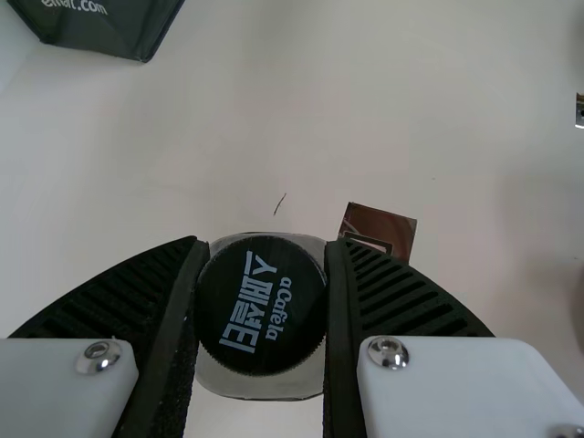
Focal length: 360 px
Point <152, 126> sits thirty-four centimetres from the camera.
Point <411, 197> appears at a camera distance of thirty centimetres.
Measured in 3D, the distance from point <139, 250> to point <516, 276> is thirty-one centimetres.
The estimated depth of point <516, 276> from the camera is twenty-eight centimetres.
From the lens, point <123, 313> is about eight centimetres away.
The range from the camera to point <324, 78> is thirty-five centimetres.
